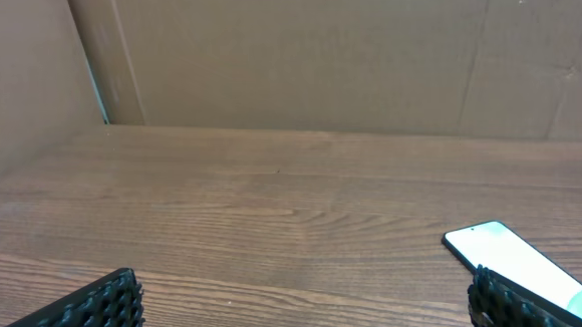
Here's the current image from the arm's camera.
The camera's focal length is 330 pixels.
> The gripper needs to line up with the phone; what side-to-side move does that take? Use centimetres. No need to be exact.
right: 19 centimetres
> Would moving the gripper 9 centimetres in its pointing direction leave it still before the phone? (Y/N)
Y
